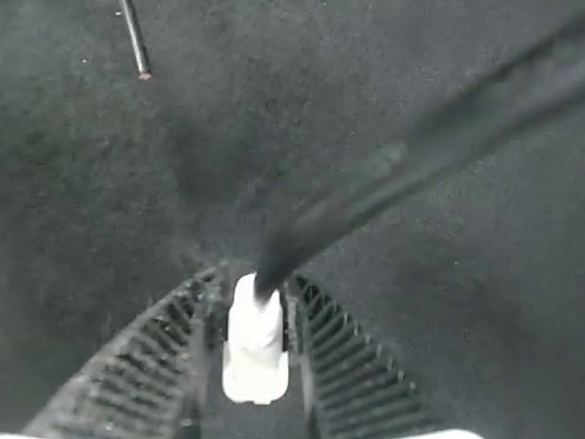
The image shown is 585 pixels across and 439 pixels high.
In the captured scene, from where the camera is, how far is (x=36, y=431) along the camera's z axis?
0.080m

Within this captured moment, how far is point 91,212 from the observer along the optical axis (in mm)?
210

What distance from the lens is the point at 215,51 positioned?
0.713 feet

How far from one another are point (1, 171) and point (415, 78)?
0.555ft

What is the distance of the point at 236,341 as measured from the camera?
118mm

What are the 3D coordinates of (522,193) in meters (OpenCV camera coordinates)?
(0.095, -0.011, 0.224)

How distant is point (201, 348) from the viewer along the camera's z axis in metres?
0.102

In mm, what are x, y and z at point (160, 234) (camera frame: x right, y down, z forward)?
(-52, 6, 212)

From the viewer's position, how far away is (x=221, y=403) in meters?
0.210

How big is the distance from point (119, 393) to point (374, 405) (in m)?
0.042

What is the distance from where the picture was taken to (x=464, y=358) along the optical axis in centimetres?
21.9

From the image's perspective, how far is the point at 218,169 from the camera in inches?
8.46

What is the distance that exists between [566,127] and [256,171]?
131 millimetres

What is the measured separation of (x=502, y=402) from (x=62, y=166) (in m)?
0.198

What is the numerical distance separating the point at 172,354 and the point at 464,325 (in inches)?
6.01

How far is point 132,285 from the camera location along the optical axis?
210 millimetres

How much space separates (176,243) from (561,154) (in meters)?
0.163

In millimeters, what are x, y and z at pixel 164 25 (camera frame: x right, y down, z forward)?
(-52, -78, 216)
